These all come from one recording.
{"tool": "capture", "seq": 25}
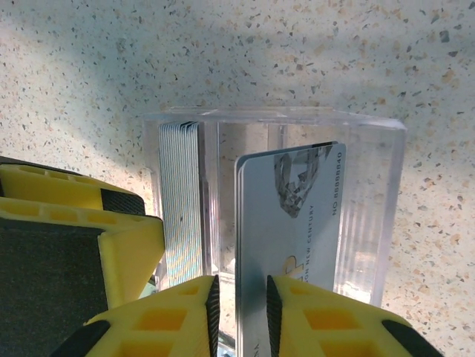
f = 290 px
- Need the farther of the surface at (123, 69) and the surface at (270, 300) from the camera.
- the surface at (123, 69)
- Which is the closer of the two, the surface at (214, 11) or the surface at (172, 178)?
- the surface at (172, 178)
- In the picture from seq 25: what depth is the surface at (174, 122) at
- around 10.9cm
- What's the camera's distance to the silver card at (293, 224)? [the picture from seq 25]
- around 10.4cm
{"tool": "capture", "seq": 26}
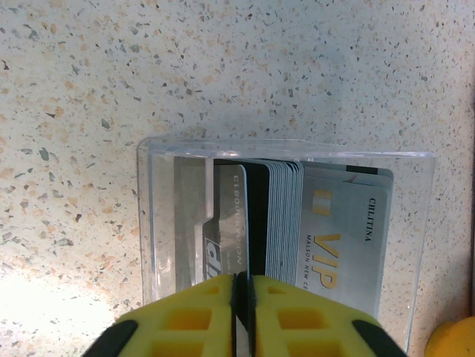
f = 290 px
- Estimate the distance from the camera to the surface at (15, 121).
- around 11.1cm
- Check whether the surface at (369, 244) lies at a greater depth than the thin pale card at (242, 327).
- yes
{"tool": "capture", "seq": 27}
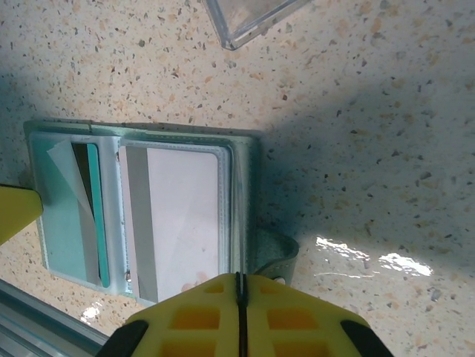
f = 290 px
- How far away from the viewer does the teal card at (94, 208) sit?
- around 16.2cm
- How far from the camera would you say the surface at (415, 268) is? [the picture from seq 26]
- around 24.8cm
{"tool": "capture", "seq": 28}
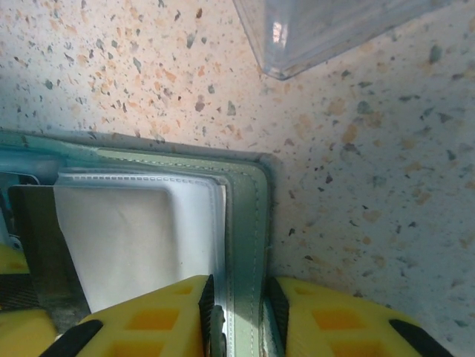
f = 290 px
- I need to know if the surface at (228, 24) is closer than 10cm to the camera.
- yes
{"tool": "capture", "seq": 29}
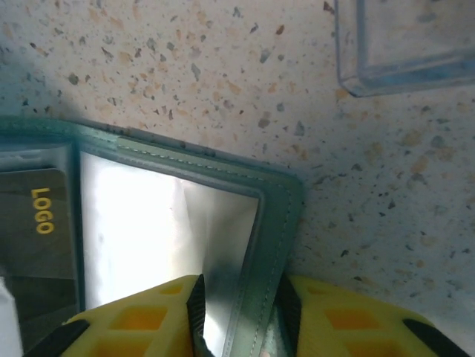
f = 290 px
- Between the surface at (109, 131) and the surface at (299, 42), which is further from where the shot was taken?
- the surface at (109, 131)
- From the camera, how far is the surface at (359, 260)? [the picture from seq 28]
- around 7.7cm
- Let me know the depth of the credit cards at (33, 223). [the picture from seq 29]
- around 9.5cm
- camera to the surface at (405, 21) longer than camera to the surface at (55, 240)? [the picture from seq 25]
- yes
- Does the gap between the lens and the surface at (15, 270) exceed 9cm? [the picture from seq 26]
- yes
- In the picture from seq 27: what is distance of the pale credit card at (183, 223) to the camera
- around 13.9cm
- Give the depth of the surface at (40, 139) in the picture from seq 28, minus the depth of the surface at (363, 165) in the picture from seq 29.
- 3.7cm
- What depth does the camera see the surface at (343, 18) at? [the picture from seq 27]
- around 10.3cm
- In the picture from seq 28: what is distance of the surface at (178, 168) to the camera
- around 9.0cm
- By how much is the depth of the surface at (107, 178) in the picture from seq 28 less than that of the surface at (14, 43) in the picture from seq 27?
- 8.2cm
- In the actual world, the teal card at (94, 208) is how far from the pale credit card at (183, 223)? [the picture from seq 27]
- around 5.9cm
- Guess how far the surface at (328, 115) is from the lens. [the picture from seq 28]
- around 6.9cm
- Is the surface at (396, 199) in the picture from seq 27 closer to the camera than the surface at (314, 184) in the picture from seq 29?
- no
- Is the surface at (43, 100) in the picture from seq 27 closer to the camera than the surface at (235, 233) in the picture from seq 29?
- no
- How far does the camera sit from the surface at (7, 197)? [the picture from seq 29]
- around 9.0cm
